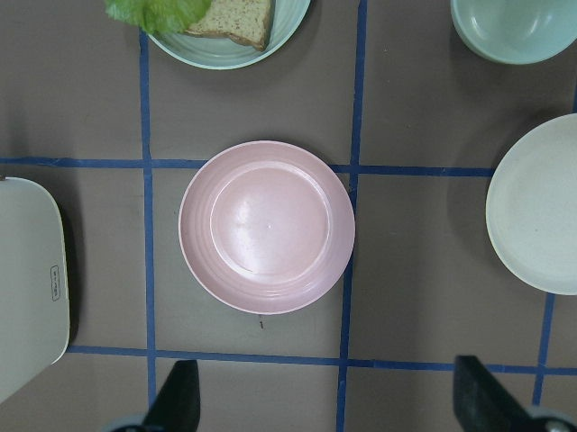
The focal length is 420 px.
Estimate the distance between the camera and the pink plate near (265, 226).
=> Approx. 49.8 cm.
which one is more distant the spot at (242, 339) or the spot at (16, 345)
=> The spot at (242, 339).
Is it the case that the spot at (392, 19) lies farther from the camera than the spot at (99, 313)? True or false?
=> False.
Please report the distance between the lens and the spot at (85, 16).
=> Approx. 46.9 cm.
